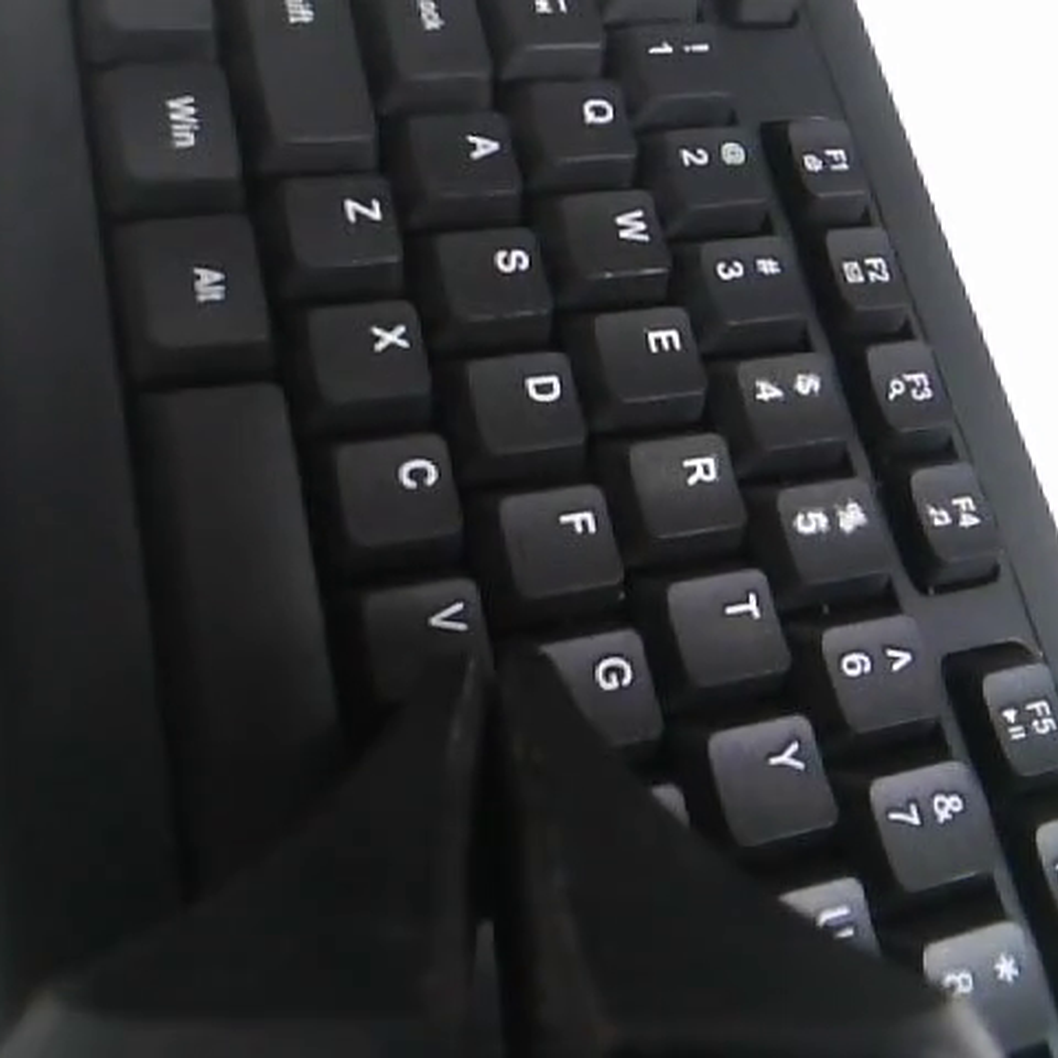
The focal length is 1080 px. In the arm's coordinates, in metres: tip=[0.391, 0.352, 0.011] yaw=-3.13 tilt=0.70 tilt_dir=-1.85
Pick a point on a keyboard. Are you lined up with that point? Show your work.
Keyboard: pixel (523, 342)
Spot straight below the gripper: (476, 791)
Error right in the image: about 0.007 m
Error up in the image: about 0.059 m
Image right, in the arm's axes = (cos(yaw), sin(yaw)) = (cos(-3.13), sin(-3.13)) = (-1.000, -0.012)
Image up, in the arm's axes = (-sin(yaw), cos(yaw)) = (0.012, -1.000)
Move = error right * image right + error up * image up = 0.007 * (-1.000, -0.012) + 0.059 * (0.012, -1.000) = (-0.006, -0.059) m
Target = tip + move = (0.391, 0.352) + (-0.006, -0.059) = (0.385, 0.293) m
Distance to move = sqrt((-0.006)^2 + (-0.059)^2) = 0.059 m
Lined up (within 0.02 m)? 0.059 >= 0.02, so no
